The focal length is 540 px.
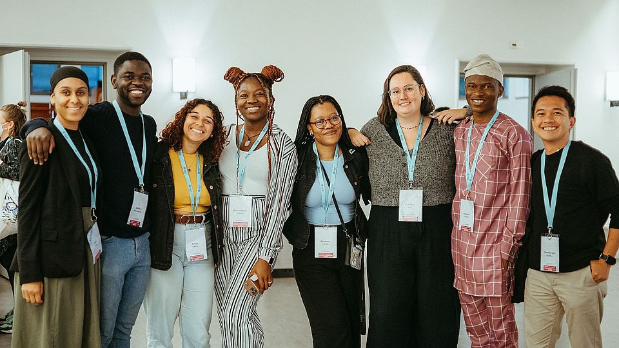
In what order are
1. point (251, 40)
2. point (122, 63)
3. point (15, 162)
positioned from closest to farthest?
point (122, 63) < point (15, 162) < point (251, 40)

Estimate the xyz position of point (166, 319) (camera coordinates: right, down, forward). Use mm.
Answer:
(-733, 743, 2742)

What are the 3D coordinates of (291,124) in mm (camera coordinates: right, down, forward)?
(-205, -578, 6211)

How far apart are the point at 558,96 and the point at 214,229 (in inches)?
76.6

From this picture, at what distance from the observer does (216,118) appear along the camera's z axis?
2.87 meters

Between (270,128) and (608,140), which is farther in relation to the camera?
(608,140)

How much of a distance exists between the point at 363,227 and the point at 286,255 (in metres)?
3.07

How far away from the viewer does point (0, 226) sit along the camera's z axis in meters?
3.69

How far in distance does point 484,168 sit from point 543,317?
0.84 m

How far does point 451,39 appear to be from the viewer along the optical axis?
6504mm

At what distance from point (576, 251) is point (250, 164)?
1.72 metres

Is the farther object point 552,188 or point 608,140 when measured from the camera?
point 608,140

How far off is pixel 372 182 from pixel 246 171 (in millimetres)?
719

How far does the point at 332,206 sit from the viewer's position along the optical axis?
119 inches

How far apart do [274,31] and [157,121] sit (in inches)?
64.8

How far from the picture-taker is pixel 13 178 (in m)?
3.68

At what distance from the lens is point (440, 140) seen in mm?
2979

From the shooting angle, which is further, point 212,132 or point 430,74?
point 430,74

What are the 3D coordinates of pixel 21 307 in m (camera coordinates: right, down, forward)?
(-1.26, 0.59, 2.35)

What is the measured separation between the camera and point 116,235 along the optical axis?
8.43ft

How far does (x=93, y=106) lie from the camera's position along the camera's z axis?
2.70 meters

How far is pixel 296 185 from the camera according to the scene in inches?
121

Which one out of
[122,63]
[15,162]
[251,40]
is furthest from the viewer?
[251,40]
